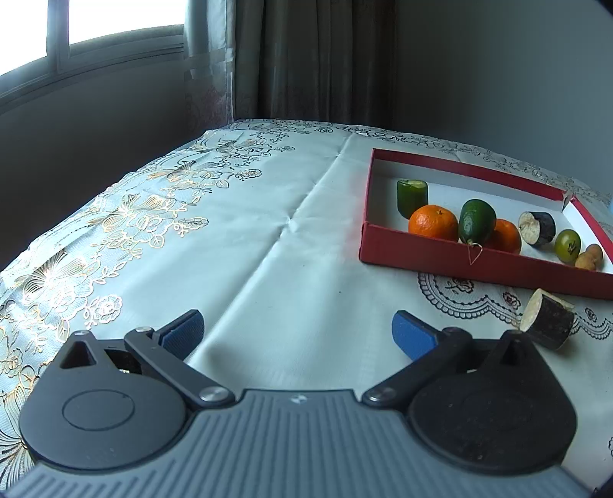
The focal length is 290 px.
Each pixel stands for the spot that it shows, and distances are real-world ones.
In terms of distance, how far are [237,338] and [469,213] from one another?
0.181m

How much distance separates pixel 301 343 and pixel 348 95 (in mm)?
938

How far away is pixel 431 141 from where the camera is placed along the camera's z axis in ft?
1.676

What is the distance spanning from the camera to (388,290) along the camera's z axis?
0.190 m

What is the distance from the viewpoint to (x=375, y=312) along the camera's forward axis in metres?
0.174

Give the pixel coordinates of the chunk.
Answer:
(548, 324)

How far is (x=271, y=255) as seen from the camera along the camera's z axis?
22.2 centimetres

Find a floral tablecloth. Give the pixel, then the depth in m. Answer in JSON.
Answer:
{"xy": [172, 214], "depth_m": 0.274}

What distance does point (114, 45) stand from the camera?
0.486 metres

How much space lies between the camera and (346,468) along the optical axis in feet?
0.133

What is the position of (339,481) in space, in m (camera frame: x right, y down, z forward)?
(0.007, 0.043, 0.038)

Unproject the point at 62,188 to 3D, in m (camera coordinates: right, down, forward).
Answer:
(-0.614, -0.143, 0.542)

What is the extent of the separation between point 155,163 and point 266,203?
246 millimetres

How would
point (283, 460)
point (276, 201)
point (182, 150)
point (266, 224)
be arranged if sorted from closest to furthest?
point (283, 460), point (266, 224), point (276, 201), point (182, 150)

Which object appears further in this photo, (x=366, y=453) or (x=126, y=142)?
(x=126, y=142)

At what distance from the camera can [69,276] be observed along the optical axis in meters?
0.190

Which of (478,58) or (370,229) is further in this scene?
(478,58)

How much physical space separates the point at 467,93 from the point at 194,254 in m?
1.207

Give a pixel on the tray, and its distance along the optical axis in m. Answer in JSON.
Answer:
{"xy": [459, 258], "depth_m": 0.183}

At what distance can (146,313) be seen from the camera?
0.551 ft
